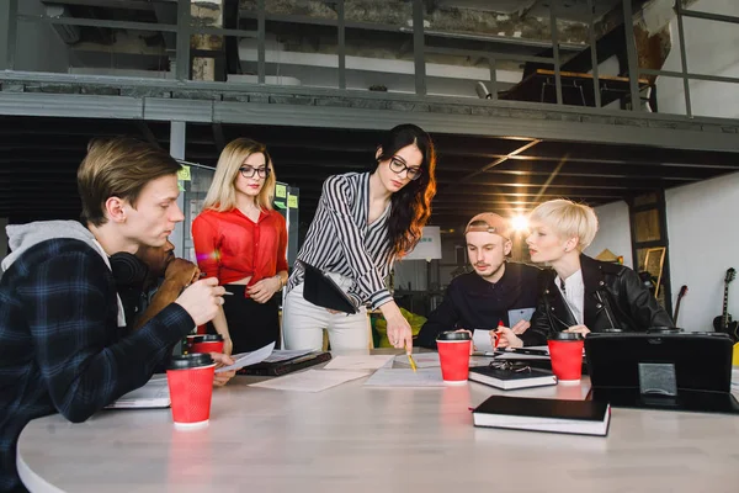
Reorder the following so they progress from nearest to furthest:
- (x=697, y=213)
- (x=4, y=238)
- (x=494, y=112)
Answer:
1. (x=494, y=112)
2. (x=697, y=213)
3. (x=4, y=238)

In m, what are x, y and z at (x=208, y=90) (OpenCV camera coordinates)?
(-1.36, -1.31, 4.24)

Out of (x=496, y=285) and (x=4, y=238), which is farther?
(x=4, y=238)

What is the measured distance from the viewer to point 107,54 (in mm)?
9391

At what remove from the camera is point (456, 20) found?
914 cm

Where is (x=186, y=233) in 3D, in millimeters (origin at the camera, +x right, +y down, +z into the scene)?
(-1369, -97, 3762)

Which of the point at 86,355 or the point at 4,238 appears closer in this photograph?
the point at 86,355

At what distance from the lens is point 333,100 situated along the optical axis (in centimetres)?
451

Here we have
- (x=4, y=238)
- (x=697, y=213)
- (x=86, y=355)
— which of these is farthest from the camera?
(x=4, y=238)

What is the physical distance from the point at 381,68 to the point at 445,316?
823 cm

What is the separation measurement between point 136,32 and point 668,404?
33.6 feet

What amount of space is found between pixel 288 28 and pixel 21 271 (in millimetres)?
9037

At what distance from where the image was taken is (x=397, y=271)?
10.8 meters

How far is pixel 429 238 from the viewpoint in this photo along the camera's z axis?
32.4ft

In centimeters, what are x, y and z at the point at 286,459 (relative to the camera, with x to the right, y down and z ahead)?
(-11, 28, 66)

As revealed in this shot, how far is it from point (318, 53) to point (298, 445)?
32.3 feet

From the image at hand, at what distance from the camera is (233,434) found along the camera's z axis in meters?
0.79

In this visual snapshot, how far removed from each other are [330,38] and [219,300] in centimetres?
914

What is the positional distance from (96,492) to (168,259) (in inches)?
40.7

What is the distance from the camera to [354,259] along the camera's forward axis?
1.78 meters

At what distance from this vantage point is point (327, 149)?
5406mm

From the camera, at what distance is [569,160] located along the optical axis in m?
6.04
